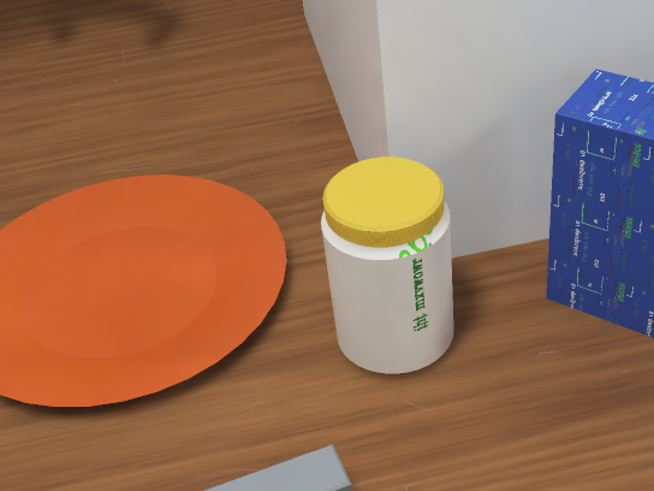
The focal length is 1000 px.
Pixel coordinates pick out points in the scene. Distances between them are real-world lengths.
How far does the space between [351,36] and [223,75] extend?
259 mm

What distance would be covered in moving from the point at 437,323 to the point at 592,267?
0.345 feet

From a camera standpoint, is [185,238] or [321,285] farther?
[185,238]

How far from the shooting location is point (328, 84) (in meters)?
0.901

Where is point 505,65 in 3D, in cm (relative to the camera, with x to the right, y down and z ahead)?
(10.9, -11.0, 61.5)

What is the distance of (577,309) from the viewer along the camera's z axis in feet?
2.140

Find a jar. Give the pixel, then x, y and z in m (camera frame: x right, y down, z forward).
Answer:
[388, 264], at (0.035, 0.010, 0.562)

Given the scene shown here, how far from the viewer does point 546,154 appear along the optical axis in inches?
26.12

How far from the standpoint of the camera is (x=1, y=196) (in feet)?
2.696

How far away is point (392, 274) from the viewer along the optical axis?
0.567 m

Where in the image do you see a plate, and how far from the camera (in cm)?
(117, 290), 71.1 cm

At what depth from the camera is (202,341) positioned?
652 mm

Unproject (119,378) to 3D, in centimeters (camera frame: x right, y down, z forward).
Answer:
(-13.1, 8.4, 63.4)

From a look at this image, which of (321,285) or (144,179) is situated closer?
(321,285)

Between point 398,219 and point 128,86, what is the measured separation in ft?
1.522

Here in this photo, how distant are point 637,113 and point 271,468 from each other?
28.2cm

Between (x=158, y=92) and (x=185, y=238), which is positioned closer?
(x=185, y=238)

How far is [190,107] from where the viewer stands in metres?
0.897

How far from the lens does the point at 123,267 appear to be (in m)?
0.730
